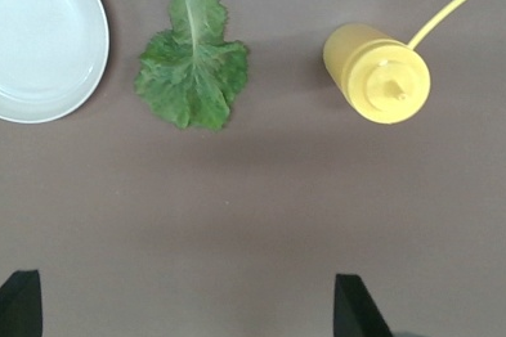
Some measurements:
The yellow squeeze bottle located at (377, 71) gets reached by a sideways scan starting at the image centre if the scan goes which way, right or left? -> right
If the image were wrongly displayed as its mirror image, which way would one look from the yellow squeeze bottle located at (377, 71) to find the lettuce leaf, left or right? -> right
